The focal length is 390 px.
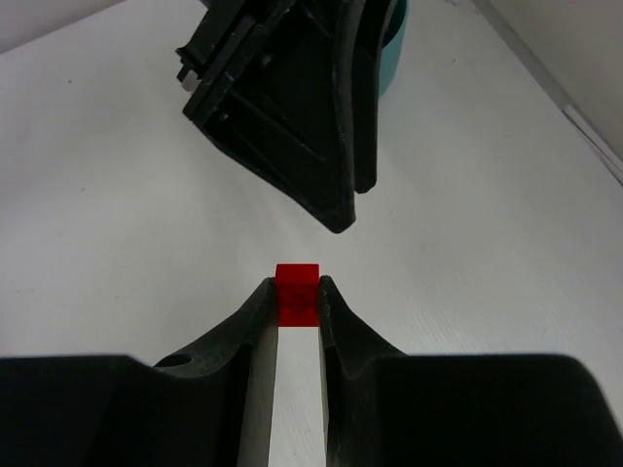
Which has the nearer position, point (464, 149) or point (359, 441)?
point (359, 441)

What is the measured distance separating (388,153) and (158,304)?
0.917 feet

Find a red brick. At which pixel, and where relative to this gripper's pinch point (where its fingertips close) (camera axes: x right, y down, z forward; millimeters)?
(298, 281), offset (0, -3, -12)

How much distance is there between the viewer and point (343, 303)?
114 millimetres

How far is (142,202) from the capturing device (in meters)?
0.412

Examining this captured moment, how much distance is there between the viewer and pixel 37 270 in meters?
0.401

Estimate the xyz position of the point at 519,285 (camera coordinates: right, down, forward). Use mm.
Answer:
(190, 46, 353)

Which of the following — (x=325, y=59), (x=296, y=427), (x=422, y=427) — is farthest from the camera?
(x=296, y=427)

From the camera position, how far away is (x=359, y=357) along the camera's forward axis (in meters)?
0.074

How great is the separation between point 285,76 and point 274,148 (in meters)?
0.030

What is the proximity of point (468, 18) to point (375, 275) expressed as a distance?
32.5cm

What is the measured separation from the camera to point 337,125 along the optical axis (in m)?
0.154

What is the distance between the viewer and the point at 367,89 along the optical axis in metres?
0.195

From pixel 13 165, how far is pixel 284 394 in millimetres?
406

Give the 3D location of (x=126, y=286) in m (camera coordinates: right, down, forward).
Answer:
(-0.189, 0.051, 0.387)

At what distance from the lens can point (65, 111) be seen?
458 mm

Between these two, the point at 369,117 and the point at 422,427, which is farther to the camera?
the point at 369,117

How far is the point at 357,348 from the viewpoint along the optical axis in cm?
8.0
